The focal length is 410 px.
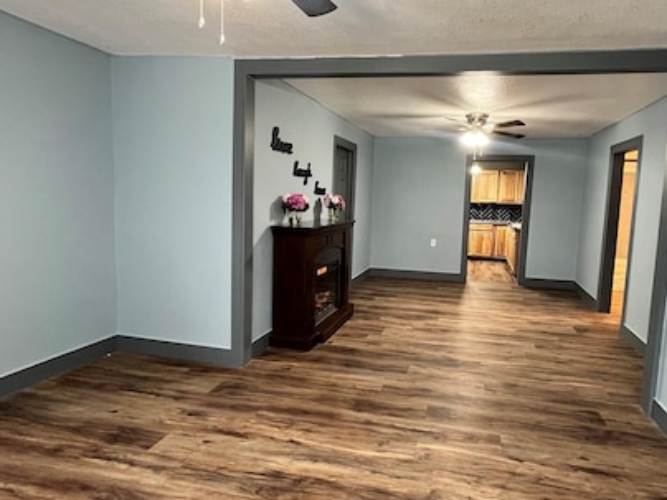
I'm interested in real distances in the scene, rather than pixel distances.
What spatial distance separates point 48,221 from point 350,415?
234cm

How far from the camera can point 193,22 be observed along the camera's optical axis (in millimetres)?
2471

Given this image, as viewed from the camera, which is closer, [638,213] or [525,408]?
[525,408]

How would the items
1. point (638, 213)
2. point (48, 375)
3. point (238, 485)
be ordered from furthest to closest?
point (638, 213) → point (48, 375) → point (238, 485)

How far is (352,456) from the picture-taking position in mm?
2159

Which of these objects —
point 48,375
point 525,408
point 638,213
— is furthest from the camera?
point 638,213

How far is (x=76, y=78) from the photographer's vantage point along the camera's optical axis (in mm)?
3075

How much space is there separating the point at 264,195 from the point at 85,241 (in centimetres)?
130

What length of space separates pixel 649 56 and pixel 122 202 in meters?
3.81

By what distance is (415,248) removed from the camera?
6.51m

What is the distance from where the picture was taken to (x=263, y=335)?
359 centimetres

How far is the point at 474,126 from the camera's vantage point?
4448mm

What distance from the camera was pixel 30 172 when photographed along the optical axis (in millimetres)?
2865

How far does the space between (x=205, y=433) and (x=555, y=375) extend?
2490 millimetres

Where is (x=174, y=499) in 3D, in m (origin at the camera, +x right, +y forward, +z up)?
(-0.66, 1.93, -1.07)

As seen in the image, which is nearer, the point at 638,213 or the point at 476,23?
the point at 476,23

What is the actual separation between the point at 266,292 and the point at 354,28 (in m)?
2.17

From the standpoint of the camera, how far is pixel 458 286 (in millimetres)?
6059

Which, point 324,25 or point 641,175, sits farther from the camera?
point 641,175

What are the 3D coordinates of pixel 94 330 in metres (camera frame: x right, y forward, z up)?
(-1.76, 3.45, -0.60)

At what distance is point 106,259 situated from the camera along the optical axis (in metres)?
3.46

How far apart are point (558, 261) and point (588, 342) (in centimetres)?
239

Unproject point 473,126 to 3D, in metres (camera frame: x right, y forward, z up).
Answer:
(1.62, 4.46, 1.42)
